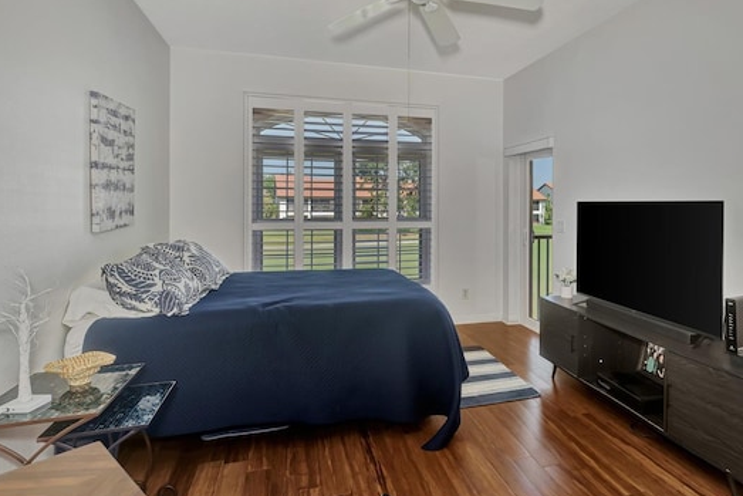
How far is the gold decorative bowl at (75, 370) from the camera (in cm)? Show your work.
Edges: (45, 372), (115, 355)
Real size ≈ 26.6 cm
Size in the image = √((115 - 45)² + (372 - 355)²) = 72 px
Focal length ≈ 460 px
Depth = focal length · real size / size in the image = 460 · 26.6 / 72 = 169.9 cm
